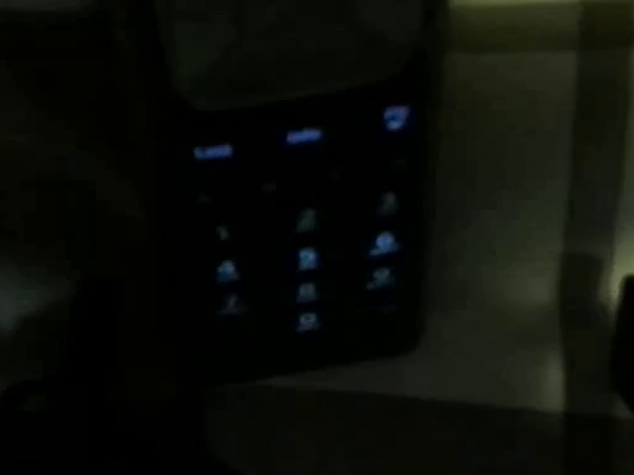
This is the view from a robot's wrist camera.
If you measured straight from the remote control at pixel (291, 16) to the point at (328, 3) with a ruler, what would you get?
5 millimeters

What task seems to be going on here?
Unclear from this dark photo.

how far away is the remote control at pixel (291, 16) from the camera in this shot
117 millimeters

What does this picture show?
A very dark, blurry view of a black device with a glowing bluish number keypad, with a paler surface beside it.

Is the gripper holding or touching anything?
It's too dark to tell.

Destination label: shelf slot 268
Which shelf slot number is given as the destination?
The destination is shelf slot 268.

